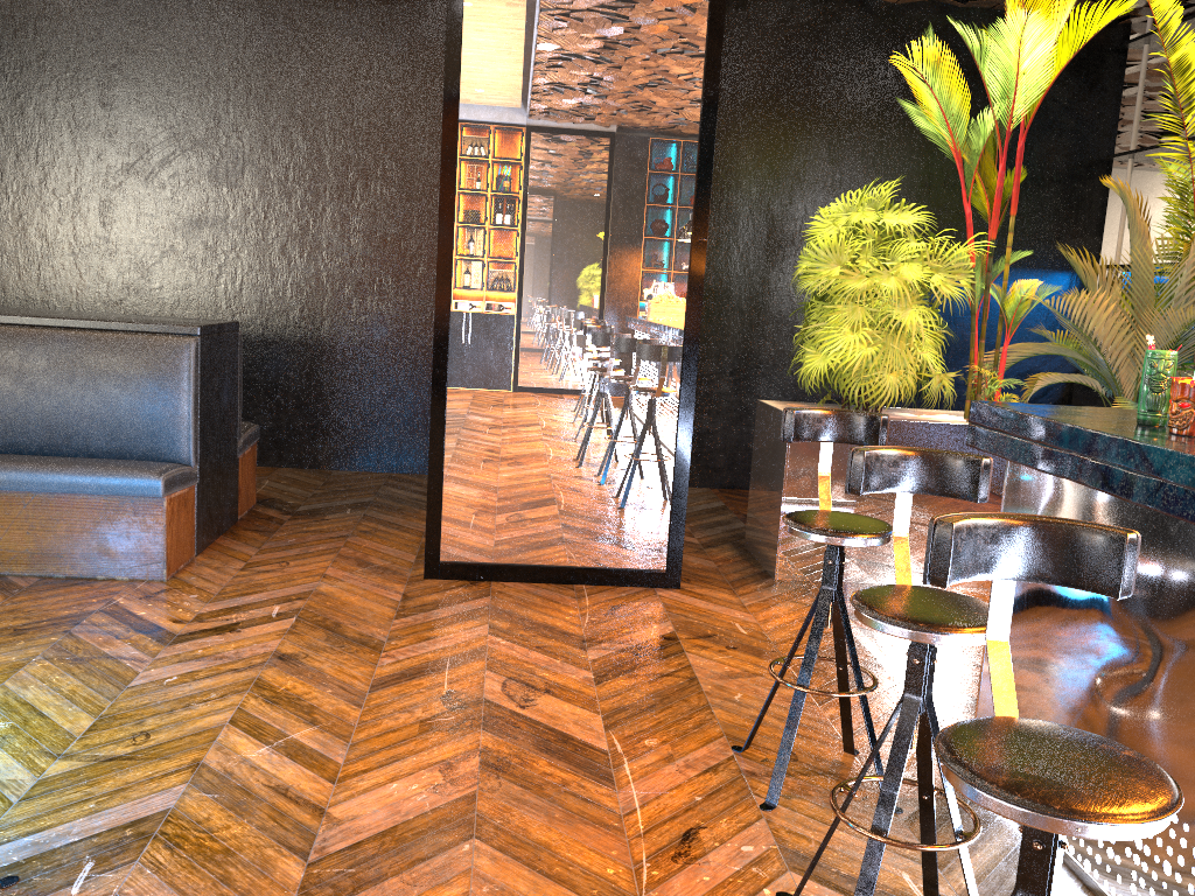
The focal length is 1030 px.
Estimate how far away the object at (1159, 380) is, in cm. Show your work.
Opposite edges: (1152, 336), (1140, 424)
Real size: about 23.3 cm
Apparent size = sqrt((1152 - 1140)^2 + (424 - 336)^2) = 89 px
Distance from the camera = focal length * real size / apparent size = 1030 * 23.3 / 89 = 269.7 cm
